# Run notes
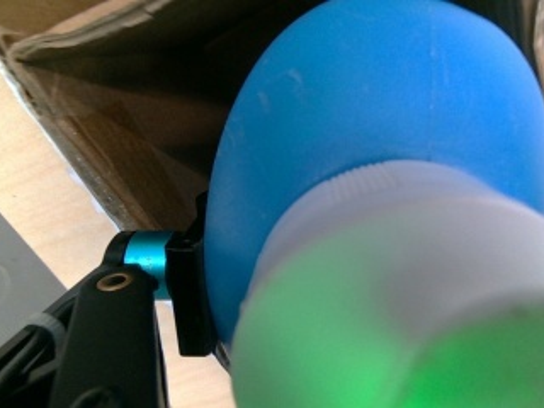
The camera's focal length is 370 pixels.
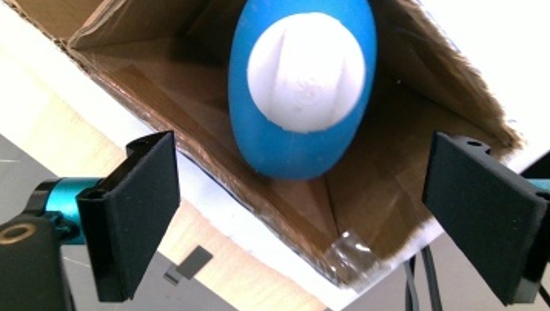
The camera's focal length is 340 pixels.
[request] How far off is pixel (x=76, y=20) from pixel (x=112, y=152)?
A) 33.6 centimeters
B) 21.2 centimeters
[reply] B) 21.2 centimeters
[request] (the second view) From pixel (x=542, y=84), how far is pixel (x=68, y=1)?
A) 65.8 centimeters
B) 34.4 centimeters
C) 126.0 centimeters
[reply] B) 34.4 centimeters
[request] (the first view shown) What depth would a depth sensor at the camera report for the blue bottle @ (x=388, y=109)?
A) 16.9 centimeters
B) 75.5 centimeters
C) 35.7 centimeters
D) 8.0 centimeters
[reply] D) 8.0 centimeters
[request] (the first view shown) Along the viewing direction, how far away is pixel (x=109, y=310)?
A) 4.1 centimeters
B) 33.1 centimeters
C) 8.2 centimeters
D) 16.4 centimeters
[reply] C) 8.2 centimeters
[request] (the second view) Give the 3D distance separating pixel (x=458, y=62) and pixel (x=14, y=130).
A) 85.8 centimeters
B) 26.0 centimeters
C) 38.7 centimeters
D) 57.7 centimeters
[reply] C) 38.7 centimeters
